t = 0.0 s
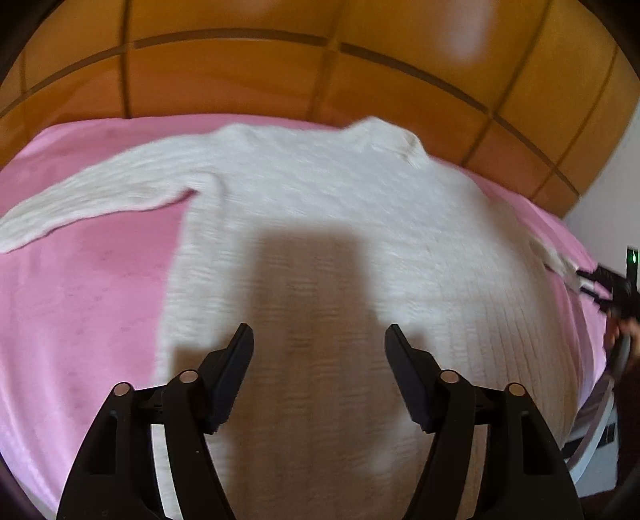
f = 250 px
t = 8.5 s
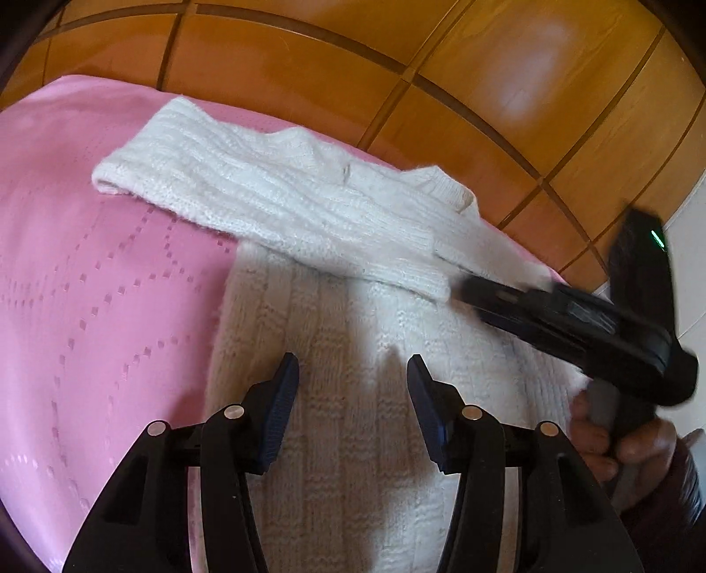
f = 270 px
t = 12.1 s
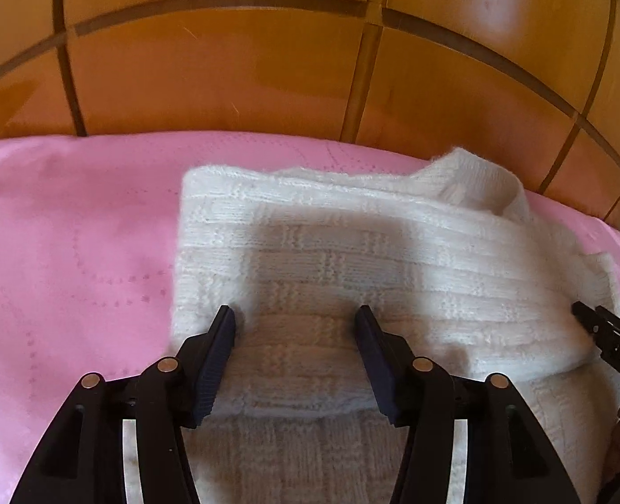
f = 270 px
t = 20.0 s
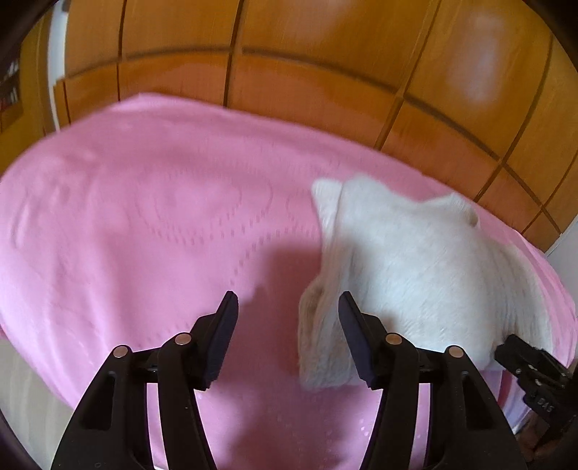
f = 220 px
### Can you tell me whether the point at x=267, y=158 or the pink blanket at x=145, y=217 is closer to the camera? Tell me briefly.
Going with the pink blanket at x=145, y=217.

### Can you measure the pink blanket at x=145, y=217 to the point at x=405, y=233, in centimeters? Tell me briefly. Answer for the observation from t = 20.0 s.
Best guess: 25.0 cm.

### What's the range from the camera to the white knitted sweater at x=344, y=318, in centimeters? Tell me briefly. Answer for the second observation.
14.8 cm.

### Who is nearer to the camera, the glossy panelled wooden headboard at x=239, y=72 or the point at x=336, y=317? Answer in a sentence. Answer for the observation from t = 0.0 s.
The point at x=336, y=317 is closer.

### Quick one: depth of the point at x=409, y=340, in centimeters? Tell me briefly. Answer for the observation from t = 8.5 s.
Depth: 15.9 cm.

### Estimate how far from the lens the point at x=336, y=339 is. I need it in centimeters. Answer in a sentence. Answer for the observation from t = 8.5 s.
It's 13.9 cm away.

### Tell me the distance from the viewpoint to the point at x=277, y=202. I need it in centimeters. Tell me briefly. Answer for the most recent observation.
Maybe 24.1 cm.

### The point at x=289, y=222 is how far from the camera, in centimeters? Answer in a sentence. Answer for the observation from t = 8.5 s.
Its depth is about 15.8 cm.

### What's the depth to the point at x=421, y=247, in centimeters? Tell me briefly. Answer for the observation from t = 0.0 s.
21.8 cm or so.

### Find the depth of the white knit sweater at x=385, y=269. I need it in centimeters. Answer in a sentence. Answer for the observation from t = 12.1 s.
I'd estimate 13.9 cm.

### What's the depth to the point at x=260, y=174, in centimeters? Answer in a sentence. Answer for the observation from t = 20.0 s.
That's 27.0 cm.

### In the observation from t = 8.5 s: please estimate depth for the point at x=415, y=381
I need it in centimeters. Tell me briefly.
Maybe 10.5 cm.

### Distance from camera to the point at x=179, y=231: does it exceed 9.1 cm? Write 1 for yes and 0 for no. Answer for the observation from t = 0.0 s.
1

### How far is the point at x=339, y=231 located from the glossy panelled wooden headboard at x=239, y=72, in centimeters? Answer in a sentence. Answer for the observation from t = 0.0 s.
The distance is about 36.3 cm.

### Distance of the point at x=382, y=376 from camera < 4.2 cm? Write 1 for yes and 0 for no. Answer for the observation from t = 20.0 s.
0

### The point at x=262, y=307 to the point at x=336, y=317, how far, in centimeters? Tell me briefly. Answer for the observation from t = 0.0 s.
Roughly 4.8 cm.

